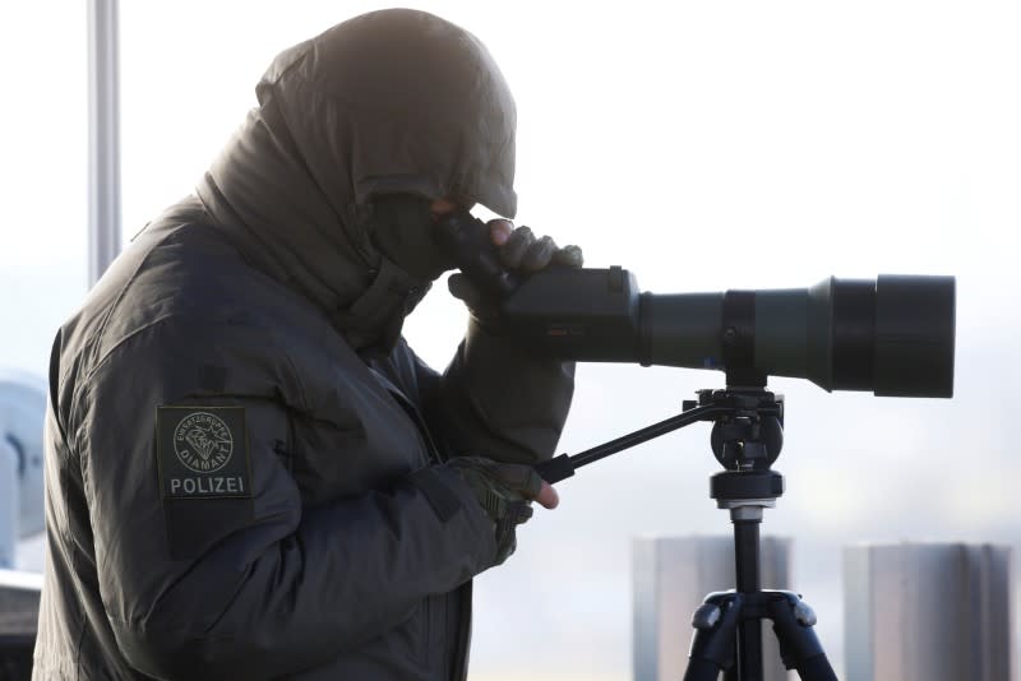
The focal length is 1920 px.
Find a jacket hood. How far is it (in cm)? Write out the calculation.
Pixel: (363, 154)
Opposite edges: (250, 259), (480, 42)
Size in the image = sqrt((480 - 250)^2 + (259 - 42)^2) = 316 px
Physical size: about 26.5 cm
Depth = focal length * physical size / size in the image = 1920 * 26.5 / 316 = 161.0 cm
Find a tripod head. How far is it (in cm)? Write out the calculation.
Pixel: (744, 445)
Opposite edges: (739, 388), (751, 508)
Size in the image = sqrt((751 - 739)^2 + (508 - 388)^2) = 121 px
Physical size: about 10.5 cm
Depth = focal length * physical size / size in the image = 1920 * 10.5 / 121 = 166.6 cm
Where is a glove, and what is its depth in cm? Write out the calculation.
Pixel: (517, 258)
Opposite edges: (447, 285), (577, 246)
Size in the image = sqrt((577 - 447)^2 + (285 - 246)^2) = 136 px
Physical size: about 12.0 cm
Depth = focal length * physical size / size in the image = 1920 * 12.0 / 136 = 169.4 cm
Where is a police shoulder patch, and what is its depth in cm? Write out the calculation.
Pixel: (202, 452)
Opposite edges: (157, 407), (246, 496)
Size in the image = sqrt((246 - 157)^2 + (496 - 407)^2) = 126 px
Physical size: about 9.4 cm
Depth = focal length * physical size / size in the image = 1920 * 9.4 / 126 = 143.2 cm
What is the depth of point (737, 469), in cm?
166.7
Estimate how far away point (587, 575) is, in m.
2.326
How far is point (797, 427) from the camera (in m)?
2.178
